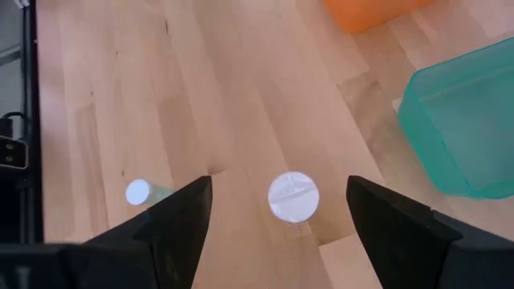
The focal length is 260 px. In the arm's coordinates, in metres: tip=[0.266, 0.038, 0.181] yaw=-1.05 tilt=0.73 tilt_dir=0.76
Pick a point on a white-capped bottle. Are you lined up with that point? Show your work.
White-capped bottle: at (293, 196)
Spot straight below the gripper: (299, 213)
Error right in the image ≈ -0.004 m
Error up in the image ≈ 0.015 m
Image right, in the arm's axes = (cos(yaw), sin(yaw)) = (cos(-1.05), sin(-1.05)) = (0.498, -0.867)
Image up, in the arm's axes = (-sin(yaw), cos(yaw)) = (0.867, 0.498)
Move = error right × image right + error up × image up = -0.004 × (0.498, -0.867) + 0.015 × (0.867, 0.498) = (0.011, 0.011) m
Target = tip + move = (0.266, 0.038) + (0.011, 0.011) = (0.277, 0.049) m
Length of the move = √(0.011² + 0.011²) = 0.016 m
Lined up (within 0.02 m)? 0.016 < 0.02, so yes
